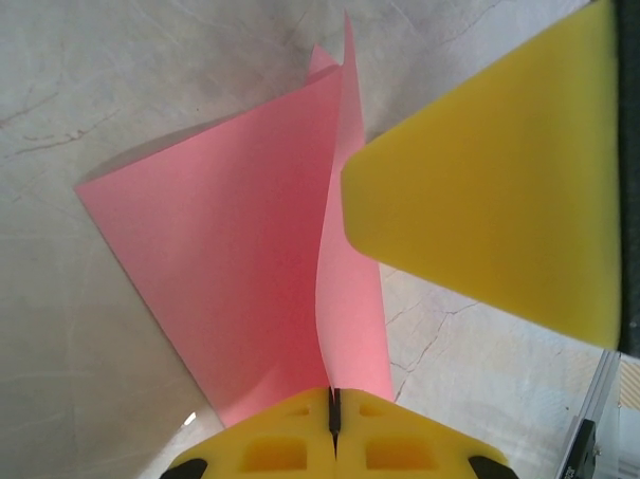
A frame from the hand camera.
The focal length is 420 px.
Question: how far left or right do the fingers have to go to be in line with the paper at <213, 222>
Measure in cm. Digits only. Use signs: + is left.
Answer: 2.8

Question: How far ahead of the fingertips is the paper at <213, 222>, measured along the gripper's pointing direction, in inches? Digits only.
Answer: 0.8

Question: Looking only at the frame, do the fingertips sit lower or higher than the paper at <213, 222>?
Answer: lower

